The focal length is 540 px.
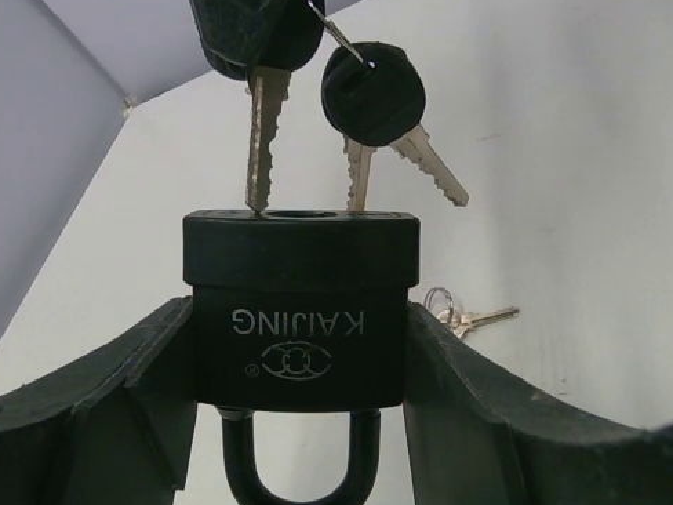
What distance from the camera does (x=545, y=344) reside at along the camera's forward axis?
257 millimetres

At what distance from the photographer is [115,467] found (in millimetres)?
82

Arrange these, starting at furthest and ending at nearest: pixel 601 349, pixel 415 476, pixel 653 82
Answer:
pixel 653 82 → pixel 601 349 → pixel 415 476

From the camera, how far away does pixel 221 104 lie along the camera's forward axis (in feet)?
2.014

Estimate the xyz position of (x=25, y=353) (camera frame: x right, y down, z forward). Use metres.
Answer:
(-0.285, 0.093, 0.481)

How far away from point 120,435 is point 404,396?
0.232 ft

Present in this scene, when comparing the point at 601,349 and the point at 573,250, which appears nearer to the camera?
the point at 601,349

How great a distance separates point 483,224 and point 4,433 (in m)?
0.294

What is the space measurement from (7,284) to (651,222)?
2.018 feet

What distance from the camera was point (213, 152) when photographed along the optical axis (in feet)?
1.794

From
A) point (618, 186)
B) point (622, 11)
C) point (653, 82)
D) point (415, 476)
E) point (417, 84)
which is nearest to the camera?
point (415, 476)

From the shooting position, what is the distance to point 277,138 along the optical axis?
500 mm

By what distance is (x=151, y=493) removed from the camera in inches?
3.92

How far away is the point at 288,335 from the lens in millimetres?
124

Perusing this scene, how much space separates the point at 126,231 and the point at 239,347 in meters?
0.452

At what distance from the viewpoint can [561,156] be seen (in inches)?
12.75

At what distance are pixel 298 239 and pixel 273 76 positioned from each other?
4.3cm

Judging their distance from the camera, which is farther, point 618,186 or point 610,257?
point 618,186

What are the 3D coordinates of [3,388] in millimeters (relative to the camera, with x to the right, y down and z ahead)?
(-295, 120, 464)

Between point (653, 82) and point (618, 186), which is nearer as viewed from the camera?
point (618, 186)

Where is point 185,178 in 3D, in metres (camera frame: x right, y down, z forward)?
(-0.153, -0.075, 0.541)

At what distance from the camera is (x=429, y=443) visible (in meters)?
0.105

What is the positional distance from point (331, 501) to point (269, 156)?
9.4cm
